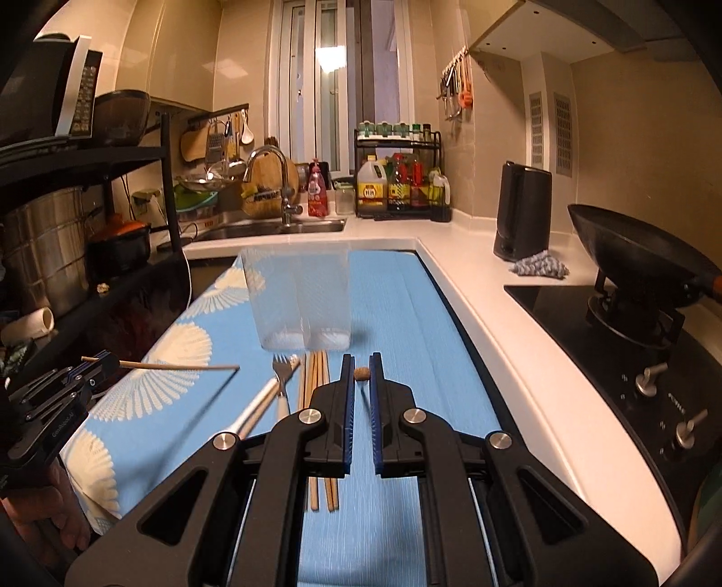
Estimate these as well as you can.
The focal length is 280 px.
- What's the range from the camera to the point at (176, 228)?
A) 78.4 cm
B) 50.0 cm
- A)
- Estimate the real-world distance between the point at (456, 139) and the point at (305, 429).
A) 30.2 cm
B) 74.7 cm
C) 117.5 cm
D) 47.5 cm
- C)
- Compute the norm of the vector from the point at (415, 510) to the point at (264, 95).
A) 81.6 cm
B) 164.1 cm
- B)
- Tell me: the point at (379, 314) or the point at (305, 429), which is nearer the camera?
A) the point at (305, 429)
B) the point at (379, 314)
- A)
- what is distance of the point at (264, 95) to the camera
A) 42.7 cm
B) 111.0 cm
C) 179.0 cm
D) 68.8 cm
- B)
